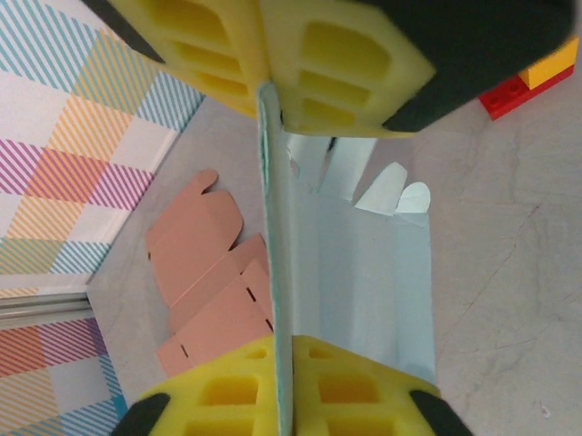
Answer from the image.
distance from camera to the spot at (x=542, y=262)?
About 28.4 centimetres from the camera.
distance from camera to the spot at (x=156, y=243)?
About 56.0 centimetres from the camera.
distance from camera to the spot at (x=520, y=132)?
About 30.0 centimetres from the camera.
distance from camera to the spot at (x=414, y=76)?
About 3.8 centimetres from the camera.
distance from camera to the spot at (x=505, y=123)?
About 30.7 centimetres from the camera.
distance from camera to the spot at (x=209, y=222)?
About 49.7 centimetres from the camera.
i need the depth for the spot at (x=185, y=357)
49.0 centimetres from the camera.
